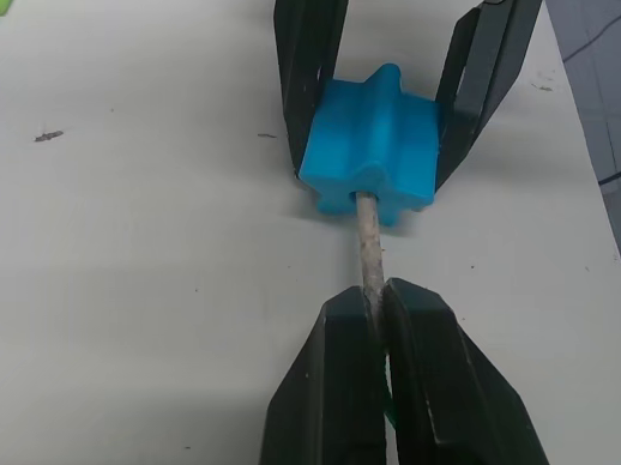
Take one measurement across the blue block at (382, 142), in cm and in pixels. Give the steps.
True size ≈ 3.4 cm
Edge pixels: (310, 129), (438, 153)
Size in the image = √((438 - 310)² + (153 - 129)²) = 130 px
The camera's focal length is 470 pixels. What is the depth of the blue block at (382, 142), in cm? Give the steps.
Depth = focal length × true size / size in the image = 470 × 3.4 / 130 = 12.3 cm
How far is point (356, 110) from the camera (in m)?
0.125
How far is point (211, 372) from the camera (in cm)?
11.2
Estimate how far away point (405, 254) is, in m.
0.130
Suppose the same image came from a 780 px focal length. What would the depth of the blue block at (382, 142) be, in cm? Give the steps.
Depth = focal length × true size / size in the image = 780 × 3.4 / 130 = 20.4 cm
